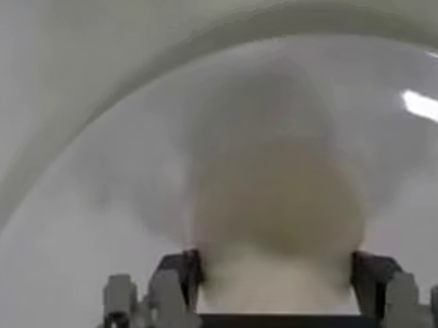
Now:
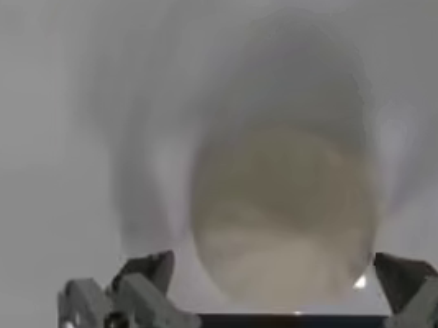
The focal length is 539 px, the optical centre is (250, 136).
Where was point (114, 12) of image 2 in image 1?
out of view
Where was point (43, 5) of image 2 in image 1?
out of view
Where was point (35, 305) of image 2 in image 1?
out of view
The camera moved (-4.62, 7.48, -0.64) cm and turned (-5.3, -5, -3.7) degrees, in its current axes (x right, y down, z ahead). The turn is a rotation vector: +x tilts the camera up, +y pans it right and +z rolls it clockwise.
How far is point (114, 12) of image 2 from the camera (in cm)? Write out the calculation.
Same point in image 1: out of view, so can't triangulate
Estimated depth ≈ 25.4 cm
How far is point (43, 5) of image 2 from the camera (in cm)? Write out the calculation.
Same point in image 1: out of view, so can't triangulate
Estimated depth ≈ 25.3 cm
